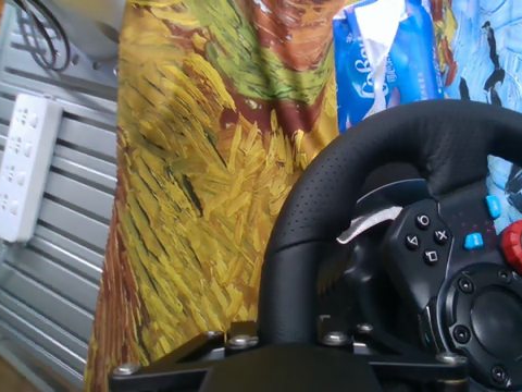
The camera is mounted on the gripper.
Input: Before I do anything, I need to know how wide the white power strip located at (22,163) is. Answer in inches. Just the number.
Output: 2.5
Input: what length is the white power strip located at (22,163)
Answer in inches. Just the number.
Output: 7.8
